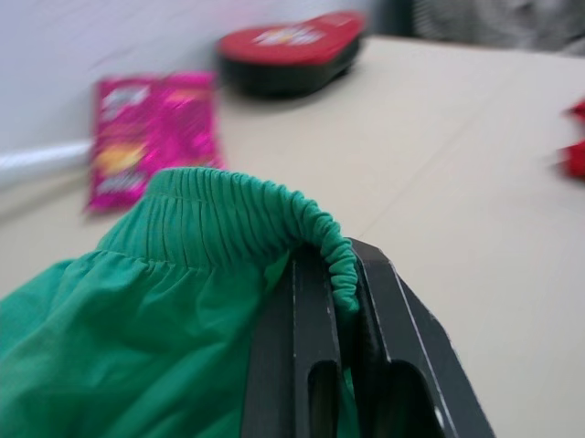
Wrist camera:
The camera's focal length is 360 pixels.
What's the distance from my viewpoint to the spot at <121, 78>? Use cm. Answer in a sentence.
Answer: The spot at <121, 78> appears at a camera distance of 46.0 cm.
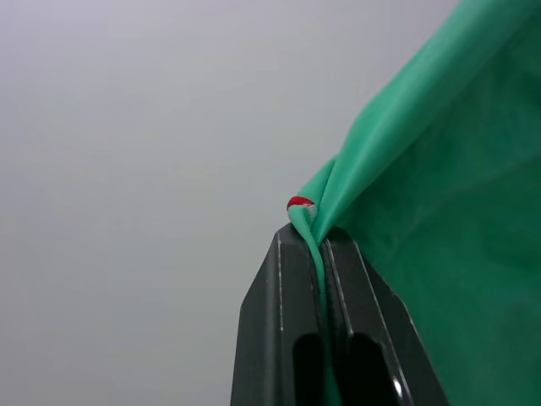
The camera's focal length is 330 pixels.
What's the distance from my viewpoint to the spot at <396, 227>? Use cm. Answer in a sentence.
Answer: The spot at <396, 227> appears at a camera distance of 10.1 cm.
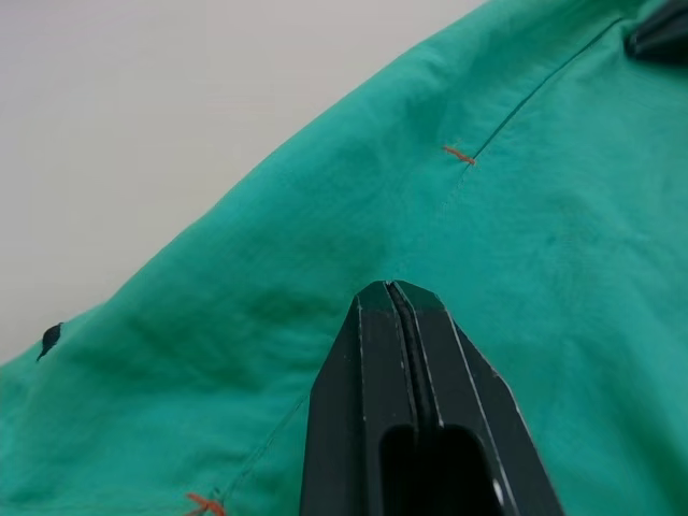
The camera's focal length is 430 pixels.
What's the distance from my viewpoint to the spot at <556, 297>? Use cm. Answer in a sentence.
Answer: The spot at <556, 297> appears at a camera distance of 9.9 cm.
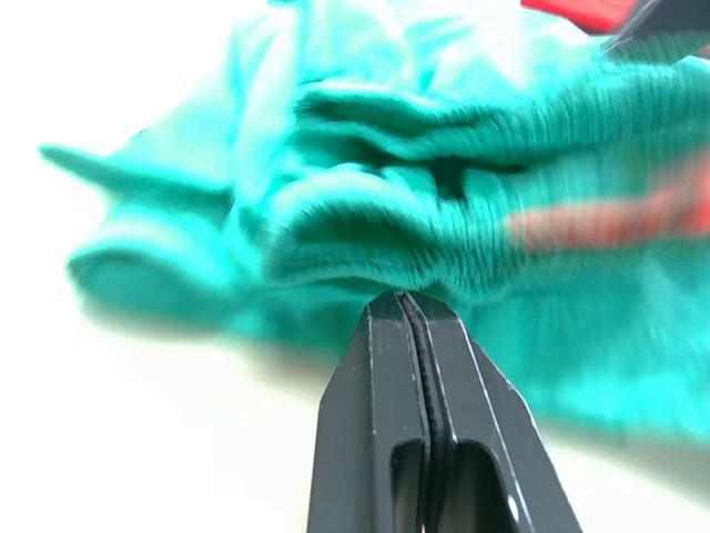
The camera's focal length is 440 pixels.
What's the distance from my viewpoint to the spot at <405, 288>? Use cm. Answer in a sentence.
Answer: The spot at <405, 288> appears at a camera distance of 9.0 cm.
